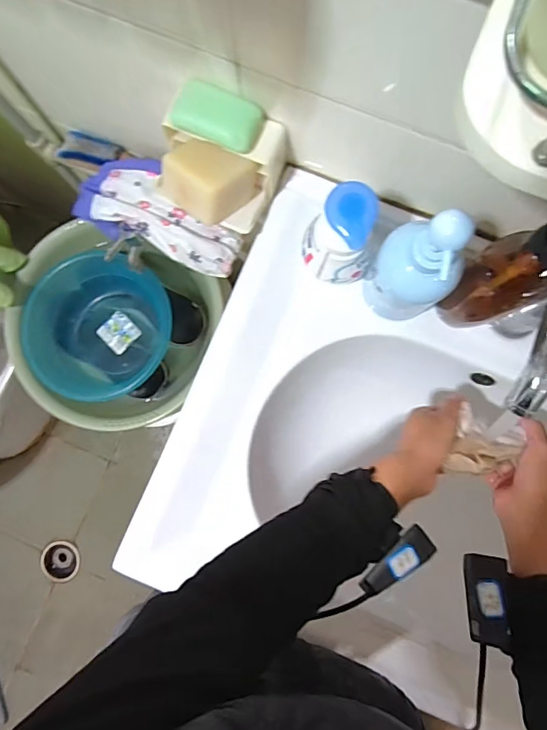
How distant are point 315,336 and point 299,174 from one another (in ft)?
0.605

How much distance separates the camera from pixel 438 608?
0.556 meters

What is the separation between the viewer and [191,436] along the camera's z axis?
0.508 m

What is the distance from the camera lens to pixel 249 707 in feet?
0.723

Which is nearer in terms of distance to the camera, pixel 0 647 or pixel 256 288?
pixel 256 288

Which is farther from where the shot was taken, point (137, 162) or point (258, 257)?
point (137, 162)

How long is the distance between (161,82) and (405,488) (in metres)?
0.581

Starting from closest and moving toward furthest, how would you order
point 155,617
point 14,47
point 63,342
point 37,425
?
1. point 155,617
2. point 14,47
3. point 63,342
4. point 37,425

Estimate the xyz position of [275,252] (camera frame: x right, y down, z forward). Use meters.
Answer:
(0.003, -0.129, 0.530)

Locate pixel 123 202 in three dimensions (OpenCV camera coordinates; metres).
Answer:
(-0.199, -0.214, 0.612)

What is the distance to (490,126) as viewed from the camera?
21.2cm

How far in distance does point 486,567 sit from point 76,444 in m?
1.221

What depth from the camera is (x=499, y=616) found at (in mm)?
381

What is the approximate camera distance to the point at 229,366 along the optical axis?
526 millimetres

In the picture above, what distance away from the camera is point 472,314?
0.471m

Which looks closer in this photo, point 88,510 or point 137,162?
point 137,162

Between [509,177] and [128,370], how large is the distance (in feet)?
2.287

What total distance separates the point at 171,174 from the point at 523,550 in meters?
0.487

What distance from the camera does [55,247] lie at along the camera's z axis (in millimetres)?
803

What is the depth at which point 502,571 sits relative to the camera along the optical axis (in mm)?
400

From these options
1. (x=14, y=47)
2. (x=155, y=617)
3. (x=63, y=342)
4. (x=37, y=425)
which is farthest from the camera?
(x=37, y=425)

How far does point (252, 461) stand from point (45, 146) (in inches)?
21.90

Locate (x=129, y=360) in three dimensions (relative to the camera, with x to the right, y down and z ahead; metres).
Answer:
(-0.252, -0.008, 0.812)
